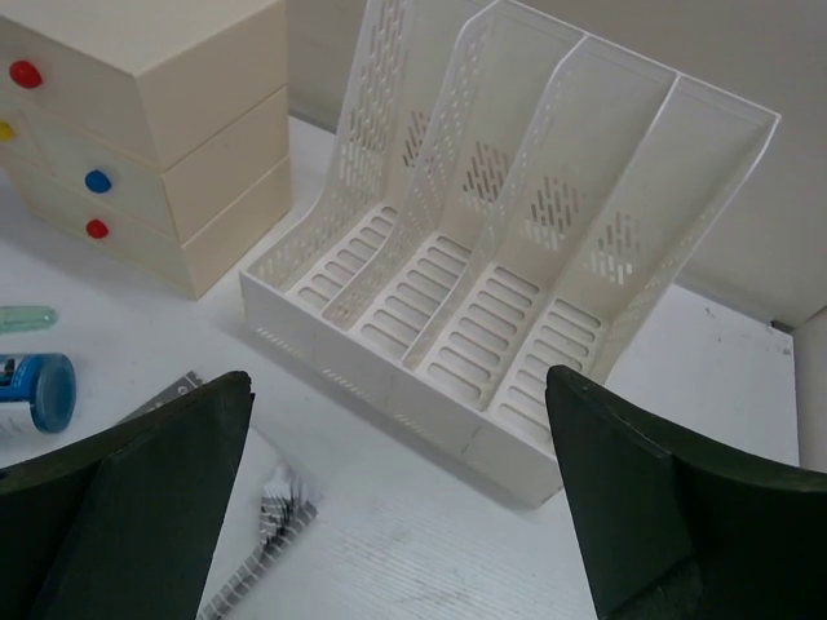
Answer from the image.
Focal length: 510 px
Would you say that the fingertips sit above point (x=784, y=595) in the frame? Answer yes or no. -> Yes.
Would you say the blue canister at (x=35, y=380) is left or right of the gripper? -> Looks like left.
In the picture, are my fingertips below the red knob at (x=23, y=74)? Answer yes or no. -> Yes.
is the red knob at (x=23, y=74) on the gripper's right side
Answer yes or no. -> No.
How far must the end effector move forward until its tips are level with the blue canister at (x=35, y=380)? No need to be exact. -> Close to 13 cm.
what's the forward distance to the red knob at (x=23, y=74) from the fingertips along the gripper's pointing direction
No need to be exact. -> Roughly 29 cm ahead of the tips.
